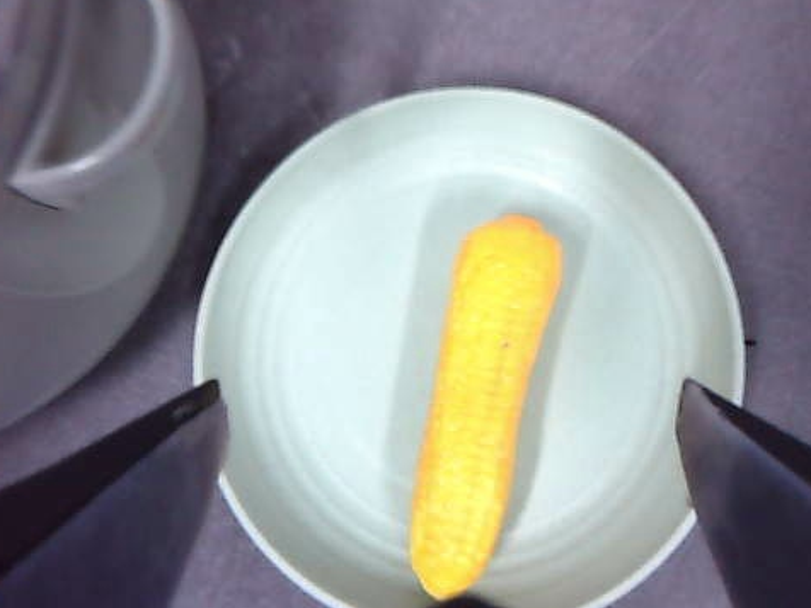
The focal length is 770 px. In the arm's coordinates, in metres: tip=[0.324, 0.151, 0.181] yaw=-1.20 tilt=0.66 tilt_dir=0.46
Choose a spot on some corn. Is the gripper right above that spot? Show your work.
Corn: pixel (483, 399)
Where the gripper would land: (475, 438)
Offset right in the picture ≈ 0.003 m
Offset up in the picture ≈ 0.013 m
Picture right, in the arm's axes = (cos(yaw), sin(yaw)) = (cos(-1.20), sin(-1.20)) = (0.362, -0.932)
Picture up, in the arm's axes = (-sin(yaw), cos(yaw)) = (0.932, 0.362)
Move = offset right × picture right + offset up × picture up = 0.003 × (0.362, -0.932) + 0.013 × (0.932, 0.362) = (0.013, 0.002) m
Goal = tip + move = (0.324, 0.151) + (0.013, 0.002) = (0.337, 0.153) m
Length of the move = √(0.013² + 0.002²) = 0.013 m
Lined up (within 0.02 m)? 0.013 < 0.02, so yes
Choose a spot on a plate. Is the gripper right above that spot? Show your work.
Plate: pixel (321, 288)
Where the gripper would land: (475, 438)
Offset right in the picture ≈ -0.064 m
Offset up in the picture ≈ 0.061 m
Picture right, in the arm's axes = (cos(yaw), sin(yaw)) = (cos(-1.20), sin(-1.20)) = (0.362, -0.932)
Picture up, in the arm's axes = (-sin(yaw), cos(yaw)) = (0.932, 0.362)
Move = offset right × picture right + offset up × picture up = -0.064 × (0.362, -0.932) + 0.061 × (0.932, 0.362) = (0.034, 0.082) m
Goal = tip + move = (0.324, 0.151) + (0.034, 0.082) = (0.358, 0.233) m
Length of the move = √(0.034² + 0.082²) = 0.089 m
Lined up (within 0.02 m)? 0.089 ≥ 0.02, so no
